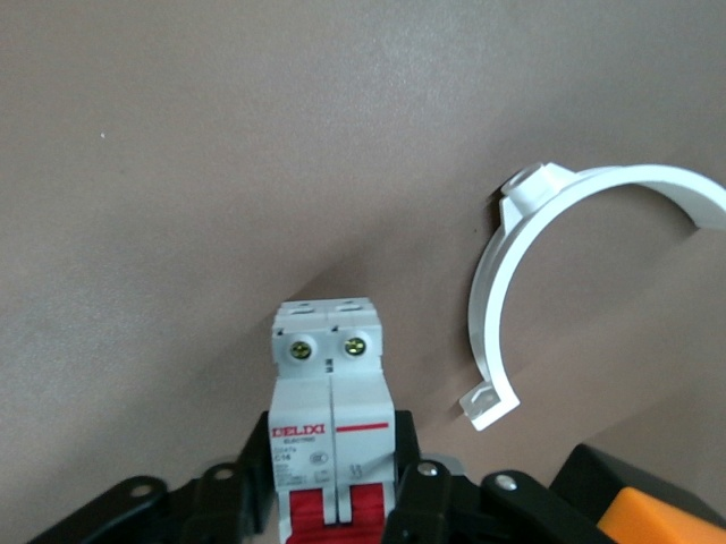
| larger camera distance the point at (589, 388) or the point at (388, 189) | The point at (589, 388). |
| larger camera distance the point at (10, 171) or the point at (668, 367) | The point at (668, 367). |
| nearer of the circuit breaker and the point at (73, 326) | The circuit breaker. |
